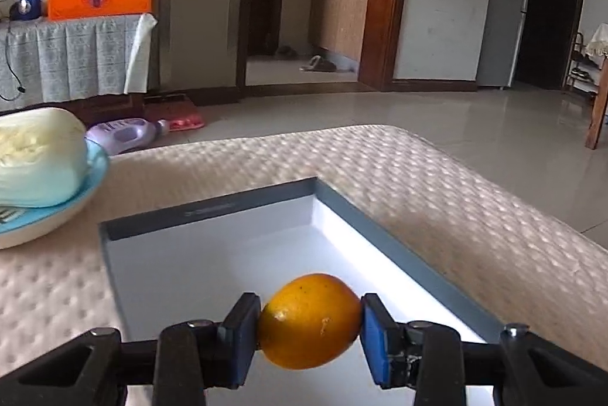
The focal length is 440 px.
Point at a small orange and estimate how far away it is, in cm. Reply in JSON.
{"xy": [310, 321], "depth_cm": 13.5}
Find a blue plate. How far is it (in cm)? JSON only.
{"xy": [10, 232], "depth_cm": 27.4}
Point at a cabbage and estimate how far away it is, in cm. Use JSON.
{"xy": [26, 157], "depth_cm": 30.2}
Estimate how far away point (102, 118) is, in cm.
157.3
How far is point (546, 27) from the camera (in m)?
3.540
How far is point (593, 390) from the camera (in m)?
0.061
